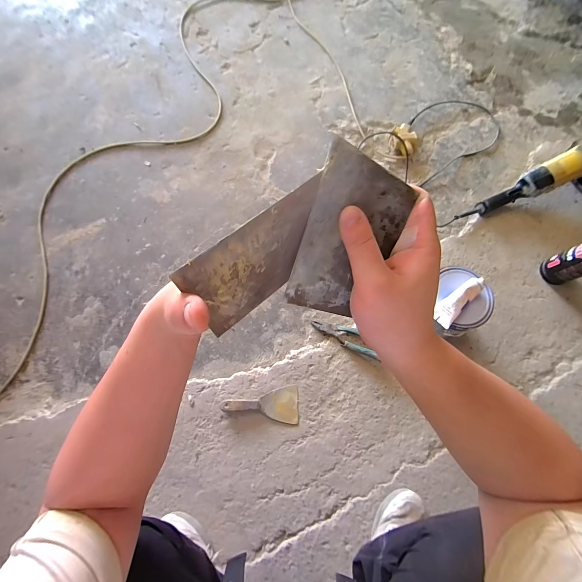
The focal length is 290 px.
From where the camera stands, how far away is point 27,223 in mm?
966

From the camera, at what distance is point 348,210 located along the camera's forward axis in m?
0.212

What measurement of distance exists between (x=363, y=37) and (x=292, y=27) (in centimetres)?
29.9

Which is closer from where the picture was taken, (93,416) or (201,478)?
(93,416)

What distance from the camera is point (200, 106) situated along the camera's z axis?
1.077 meters

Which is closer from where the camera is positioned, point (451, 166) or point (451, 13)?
point (451, 166)

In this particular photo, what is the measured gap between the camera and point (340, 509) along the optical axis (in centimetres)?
68.4

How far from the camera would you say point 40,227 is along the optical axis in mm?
954

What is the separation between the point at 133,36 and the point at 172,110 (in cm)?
46.4

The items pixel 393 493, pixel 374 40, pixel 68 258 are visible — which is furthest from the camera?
pixel 374 40

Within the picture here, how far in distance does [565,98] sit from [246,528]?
1.709 metres

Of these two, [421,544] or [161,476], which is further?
[161,476]

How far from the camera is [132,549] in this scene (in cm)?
29.4

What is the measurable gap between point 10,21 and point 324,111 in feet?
4.769

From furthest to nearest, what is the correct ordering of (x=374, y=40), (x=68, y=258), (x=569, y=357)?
(x=374, y=40), (x=68, y=258), (x=569, y=357)

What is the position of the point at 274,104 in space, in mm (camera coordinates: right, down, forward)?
(-62, -701, 1080)

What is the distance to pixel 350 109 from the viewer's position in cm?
105.5

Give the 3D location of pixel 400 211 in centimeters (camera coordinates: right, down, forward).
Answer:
(8.3, -6.0, 21.9)

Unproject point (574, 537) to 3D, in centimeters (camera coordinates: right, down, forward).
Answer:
(22.3, 19.4, 22.6)

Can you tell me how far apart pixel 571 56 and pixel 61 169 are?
1.959 meters

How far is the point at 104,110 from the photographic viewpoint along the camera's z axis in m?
1.101

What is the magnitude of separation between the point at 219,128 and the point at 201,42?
0.457 metres

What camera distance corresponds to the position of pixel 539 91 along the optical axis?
1.069 m
